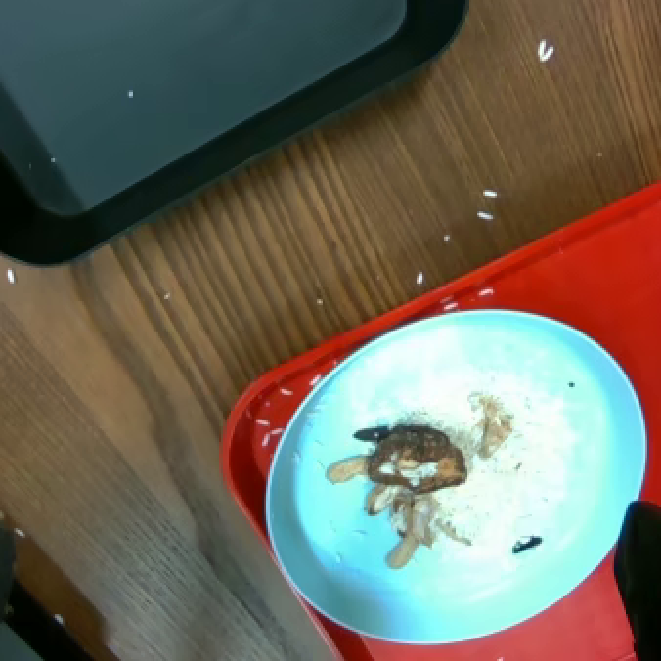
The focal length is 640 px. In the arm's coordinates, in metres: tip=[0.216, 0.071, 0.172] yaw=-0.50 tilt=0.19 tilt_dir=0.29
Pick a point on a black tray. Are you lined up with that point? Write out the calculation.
Black tray: at (196, 55)
Spot straight below the gripper: (254, 250)
Gap right in the picture ~ -0.021 m
Gap up in the picture ~ 0.078 m
Picture right, in the arm's axes = (cos(yaw), sin(yaw)) = (cos(-0.50), sin(-0.50)) = (0.878, -0.479)
Picture up, in the arm's axes = (-sin(yaw), cos(yaw)) = (0.479, 0.878)
Move = gap right * picture right + gap up * picture up = -0.021 * (0.878, -0.479) + 0.078 * (0.479, 0.878) = (0.019, 0.079) m
New position = tip + move = (0.216, 0.071) + (0.019, 0.079) = (0.235, 0.150) m
Length of the move = sqrt(0.019**2 + 0.079**2) = 0.081 m
Lined up (within 0.02 m)? 0.081 >= 0.02, so no
